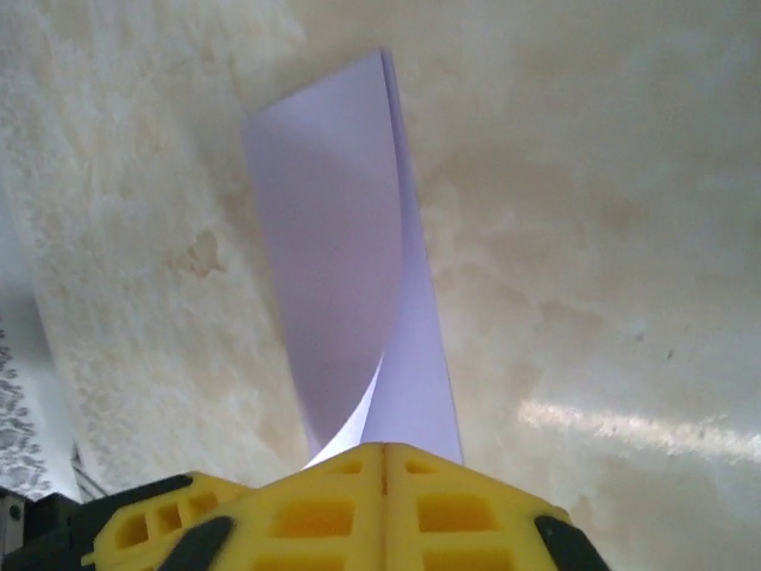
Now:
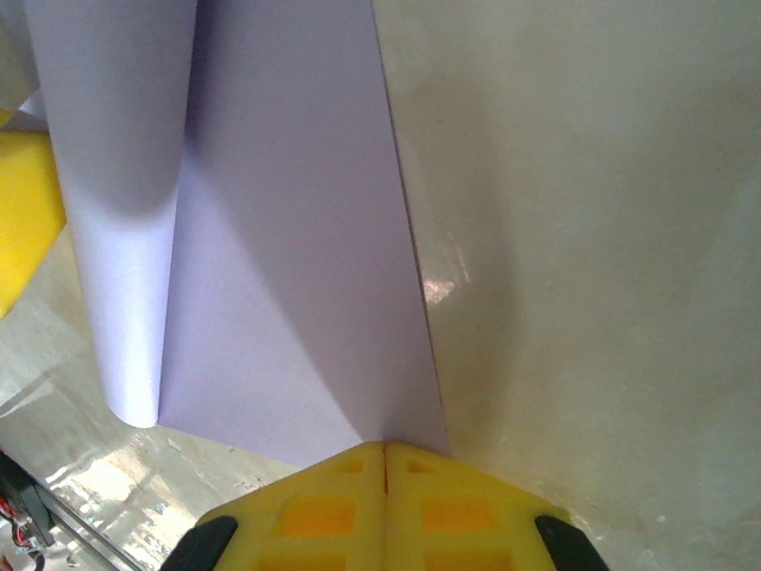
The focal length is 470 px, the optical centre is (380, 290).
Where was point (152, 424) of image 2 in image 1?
hidden
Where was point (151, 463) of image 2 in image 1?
hidden
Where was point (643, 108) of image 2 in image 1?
[501, 368]
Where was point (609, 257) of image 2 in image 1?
[504, 412]
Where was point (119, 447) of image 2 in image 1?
hidden
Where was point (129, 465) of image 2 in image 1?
hidden
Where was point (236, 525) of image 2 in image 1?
on the gripper
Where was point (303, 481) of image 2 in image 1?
on the gripper
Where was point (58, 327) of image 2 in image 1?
[258, 446]
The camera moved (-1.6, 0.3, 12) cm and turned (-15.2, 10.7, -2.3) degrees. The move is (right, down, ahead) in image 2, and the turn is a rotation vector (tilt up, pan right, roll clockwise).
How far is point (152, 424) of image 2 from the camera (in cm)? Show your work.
Match in image 1: hidden, so can't triangulate
Depth by eye ≈ 14.4 cm
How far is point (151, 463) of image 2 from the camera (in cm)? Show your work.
Match in image 1: hidden, so can't triangulate
Depth by eye ≈ 17.3 cm
